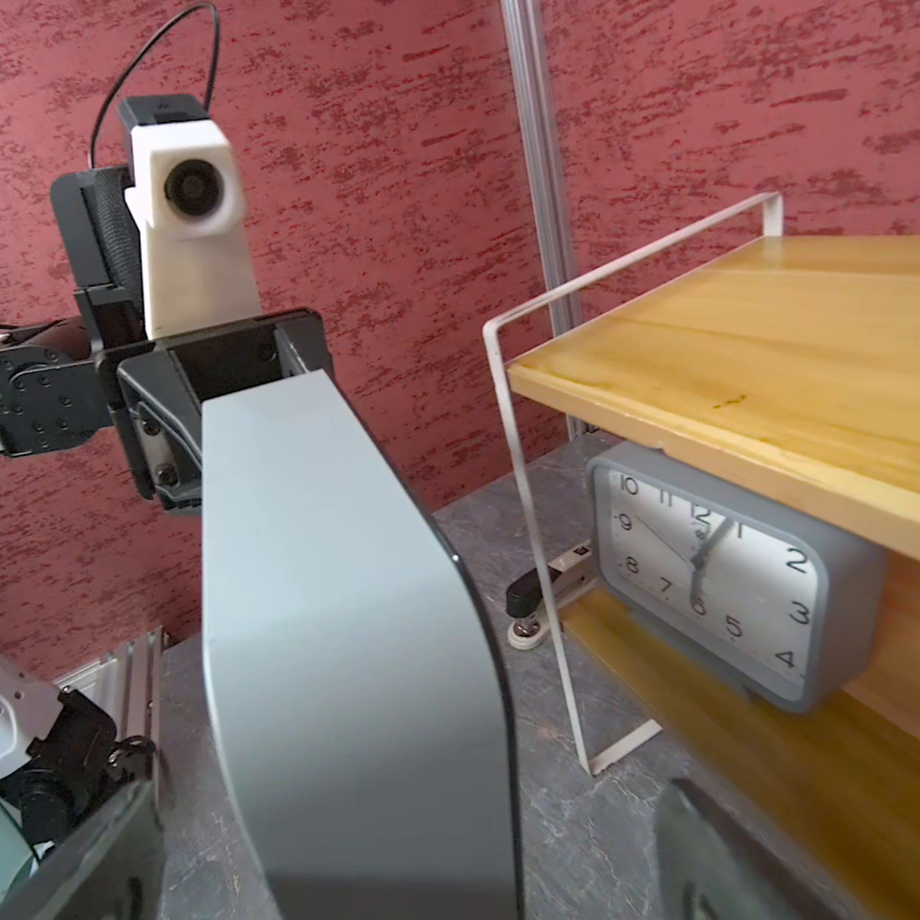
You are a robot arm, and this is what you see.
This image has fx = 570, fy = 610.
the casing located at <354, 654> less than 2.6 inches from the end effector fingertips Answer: yes
